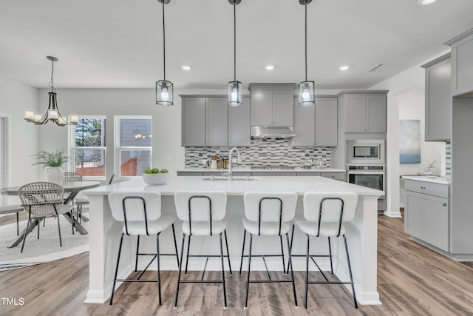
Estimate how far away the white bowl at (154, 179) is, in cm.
214.1
